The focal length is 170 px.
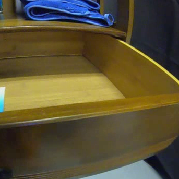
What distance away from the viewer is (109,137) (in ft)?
0.45

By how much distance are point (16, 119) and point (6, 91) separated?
0.21 meters

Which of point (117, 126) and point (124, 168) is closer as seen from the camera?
point (117, 126)

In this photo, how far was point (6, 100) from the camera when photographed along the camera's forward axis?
0.25 meters

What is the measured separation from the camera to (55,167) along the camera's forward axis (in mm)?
133

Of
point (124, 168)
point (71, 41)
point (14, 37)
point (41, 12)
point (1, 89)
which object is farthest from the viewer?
point (124, 168)

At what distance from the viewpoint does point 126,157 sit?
7.05 inches

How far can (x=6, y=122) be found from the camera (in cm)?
8.5

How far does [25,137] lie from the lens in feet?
0.32

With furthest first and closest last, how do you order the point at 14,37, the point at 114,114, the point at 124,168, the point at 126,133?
the point at 124,168 > the point at 14,37 > the point at 126,133 > the point at 114,114

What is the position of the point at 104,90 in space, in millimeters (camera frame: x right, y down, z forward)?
(31, 1, 343)

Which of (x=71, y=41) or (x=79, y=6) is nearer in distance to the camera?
(x=79, y=6)

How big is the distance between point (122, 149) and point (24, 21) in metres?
0.28

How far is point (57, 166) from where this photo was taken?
13.3 centimetres

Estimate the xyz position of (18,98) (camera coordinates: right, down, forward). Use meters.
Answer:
(-0.115, 0.016, 0.261)

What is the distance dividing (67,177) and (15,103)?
0.539 feet

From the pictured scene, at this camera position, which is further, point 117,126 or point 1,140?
point 117,126

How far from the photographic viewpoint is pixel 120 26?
1.098 feet

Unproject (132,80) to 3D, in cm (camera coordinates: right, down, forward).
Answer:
(8.2, -2.2, 31.2)

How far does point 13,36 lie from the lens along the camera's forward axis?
348 mm

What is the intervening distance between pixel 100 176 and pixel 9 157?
1.03 metres

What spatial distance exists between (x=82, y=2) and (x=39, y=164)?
0.34 meters

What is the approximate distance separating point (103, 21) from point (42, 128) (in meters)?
0.32
